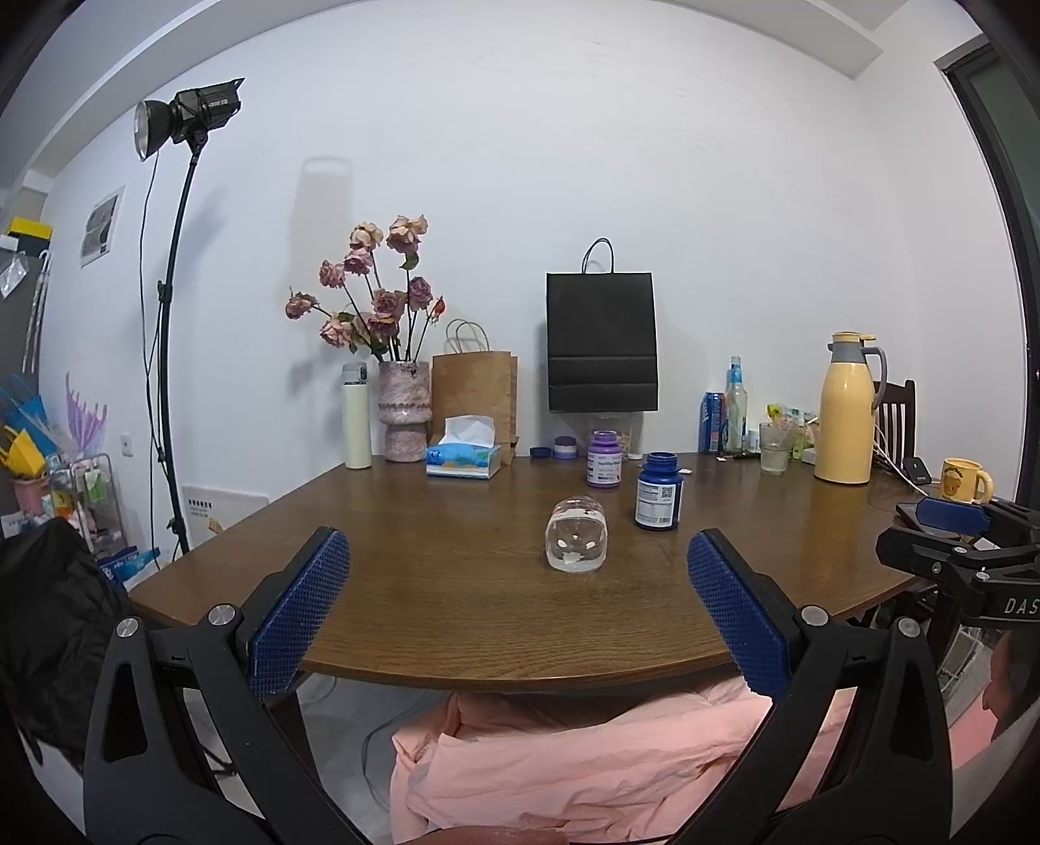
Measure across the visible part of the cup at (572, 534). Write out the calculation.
Actual size ≈ 6.6 cm
Edge pixels: (543, 534), (608, 534)
Apparent size = 608 - 543 = 65 px
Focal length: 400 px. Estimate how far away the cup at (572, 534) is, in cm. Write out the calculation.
Depth = focal length * actual size / apparent size = 400 * 6.6 / 65 = 40.6 cm
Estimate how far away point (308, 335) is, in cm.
99.1
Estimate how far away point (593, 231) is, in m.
0.972
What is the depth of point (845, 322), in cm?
99.5
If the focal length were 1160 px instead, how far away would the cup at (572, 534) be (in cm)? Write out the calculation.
Depth = focal length * actual size / apparent size = 1160 * 6.6 / 65 = 117.8 cm
